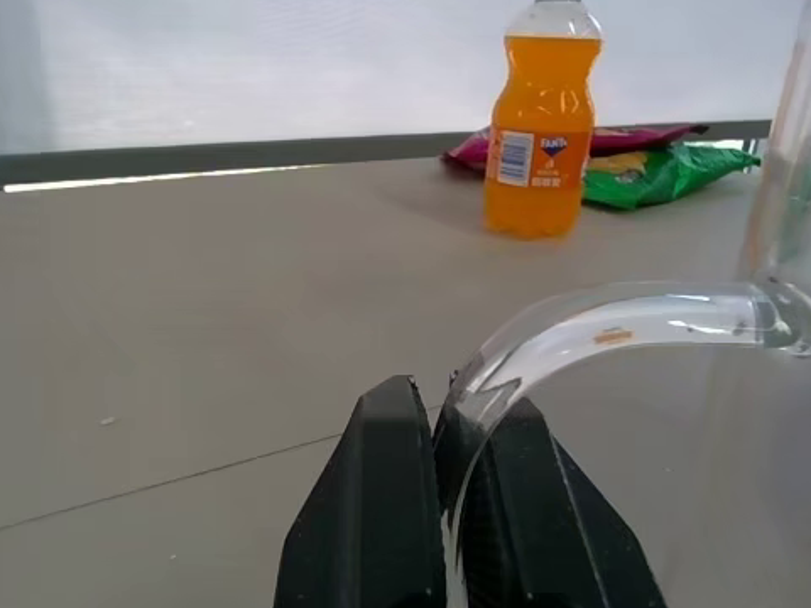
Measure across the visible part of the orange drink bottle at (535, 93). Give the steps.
Actual size ≈ 5.3 cm
Endpoints: (505, 88), (591, 103)
Size in the image = √((591 − 505)² + (103 − 88)²) = 87 px
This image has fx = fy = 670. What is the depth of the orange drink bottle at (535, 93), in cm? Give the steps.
Distance from the camera = focal length × actual size ÷ size in the image = 670 × 5.3 ÷ 87 = 40.8 cm
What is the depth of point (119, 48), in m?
0.620
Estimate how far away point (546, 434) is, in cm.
7.5
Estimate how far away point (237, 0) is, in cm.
65.0
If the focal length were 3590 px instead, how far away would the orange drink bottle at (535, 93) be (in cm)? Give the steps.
Distance from the camera = focal length × actual size ÷ size in the image = 3590 × 5.3 ÷ 87 = 218.7 cm
